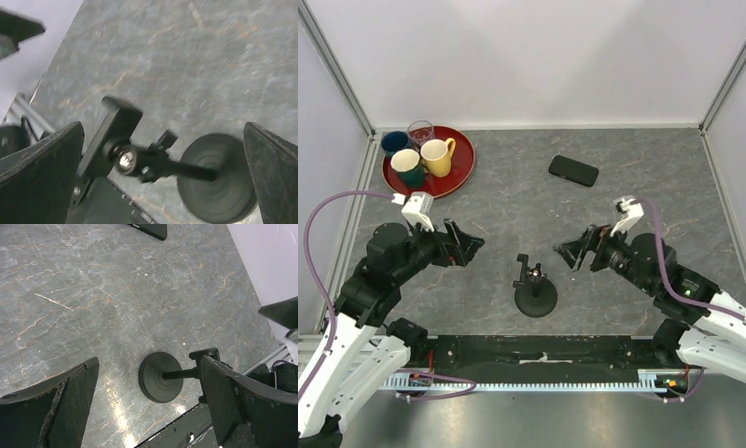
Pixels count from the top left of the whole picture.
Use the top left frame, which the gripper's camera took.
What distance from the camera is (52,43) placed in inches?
30.95

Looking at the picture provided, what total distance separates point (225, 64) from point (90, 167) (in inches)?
9.95

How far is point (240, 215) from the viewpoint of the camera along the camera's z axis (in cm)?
33.1

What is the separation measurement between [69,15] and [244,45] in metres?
0.562

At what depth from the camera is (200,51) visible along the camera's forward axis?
43.9 centimetres

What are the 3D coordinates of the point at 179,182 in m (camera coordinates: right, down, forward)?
(0.042, 0.094, 0.388)

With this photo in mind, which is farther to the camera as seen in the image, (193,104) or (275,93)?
(193,104)

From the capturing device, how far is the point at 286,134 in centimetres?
32.9

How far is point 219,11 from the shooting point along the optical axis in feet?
1.429

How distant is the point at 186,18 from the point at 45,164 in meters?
0.424

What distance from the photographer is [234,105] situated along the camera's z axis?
380mm

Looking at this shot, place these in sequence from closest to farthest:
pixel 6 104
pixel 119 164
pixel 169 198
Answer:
pixel 119 164, pixel 169 198, pixel 6 104

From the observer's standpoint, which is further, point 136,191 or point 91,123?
point 91,123

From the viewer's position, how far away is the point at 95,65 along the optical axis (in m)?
0.601

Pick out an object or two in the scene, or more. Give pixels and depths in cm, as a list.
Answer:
- stand (214, 177): 34.8 cm

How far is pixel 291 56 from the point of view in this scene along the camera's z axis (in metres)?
0.347

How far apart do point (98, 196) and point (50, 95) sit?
300mm

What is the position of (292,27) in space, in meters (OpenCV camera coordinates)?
(0.191, -0.111, 0.355)
